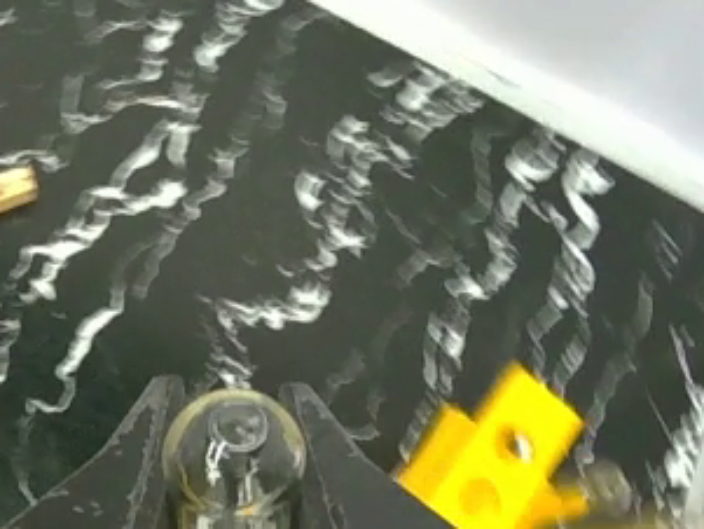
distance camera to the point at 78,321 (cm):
49.8
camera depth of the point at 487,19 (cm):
63.6
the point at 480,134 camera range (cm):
62.8
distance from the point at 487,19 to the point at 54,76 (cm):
29.0
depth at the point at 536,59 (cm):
64.6
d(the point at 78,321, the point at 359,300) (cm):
16.5
